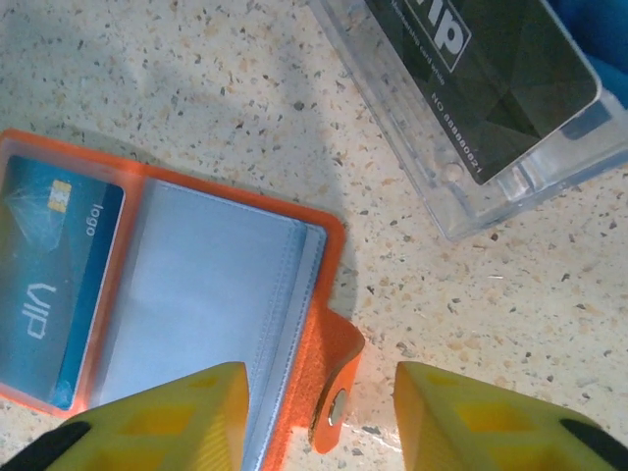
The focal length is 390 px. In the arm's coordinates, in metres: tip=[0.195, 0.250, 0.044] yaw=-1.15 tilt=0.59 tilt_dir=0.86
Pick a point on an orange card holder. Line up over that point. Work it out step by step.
Orange card holder: at (330, 347)
Where the gripper would land: (348, 353)
Offset right in the picture ≈ -0.006 m
Offset up in the picture ≈ 0.002 m
Picture right, in the arm's axes = (cos(yaw), sin(yaw)) = (cos(-1.15), sin(-1.15)) = (0.408, -0.913)
Picture up, in the arm's axes = (-sin(yaw), cos(yaw)) = (0.913, 0.408)
Move = offset right × picture right + offset up × picture up = -0.006 × (0.408, -0.913) + 0.002 × (0.913, 0.408) = (-0.001, 0.006) m
Target = tip + move = (0.195, 0.250) + (-0.001, 0.006) = (0.194, 0.256) m
Distance to move = √((-0.001)² + 0.006²) = 0.006 m
Lined up before the move (within 0.02 m)? 0.006 < 0.02, so yes
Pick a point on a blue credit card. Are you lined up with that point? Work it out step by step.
Blue credit card: at (60, 215)
Where the gripper would land: (348, 353)
Offset right in the picture ≈ -0.105 m
Offset up in the picture ≈ 0.048 m
Picture right, in the arm's axes = (cos(yaw), sin(yaw)) = (cos(-1.15), sin(-1.15)) = (0.408, -0.913)
Picture up, in the arm's axes = (-sin(yaw), cos(yaw)) = (0.913, 0.408)
Move = offset right × picture right + offset up × picture up = -0.105 × (0.408, -0.913) + 0.048 × (0.913, 0.408) = (0.001, 0.115) m
Target = tip + move = (0.195, 0.250) + (0.001, 0.115) = (0.196, 0.365) m
Distance to move = √(0.001² + 0.115²) = 0.115 m
Lined up (within 0.02 m)? 0.115 ≥ 0.02, so no
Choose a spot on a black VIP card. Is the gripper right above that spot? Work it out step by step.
Black VIP card: at (500, 74)
Where the gripper would land: (348, 353)
Offset right in the picture ≈ 0.041 m
Offset up in the picture ≈ 0.068 m
Picture right, in the arm's axes = (cos(yaw), sin(yaw)) = (cos(-1.15), sin(-1.15)) = (0.408, -0.913)
Picture up, in the arm's axes = (-sin(yaw), cos(yaw)) = (0.913, 0.408)
Move = offset right × picture right + offset up × picture up = 0.041 × (0.408, -0.913) + 0.068 × (0.913, 0.408) = (0.079, -0.010) m
Target = tip + move = (0.195, 0.250) + (0.079, -0.010) = (0.274, 0.240) m
Distance to move = √(0.079² + (-0.010)²) = 0.080 m
Lined up (within 0.02 m)? 0.080 ≥ 0.02, so no
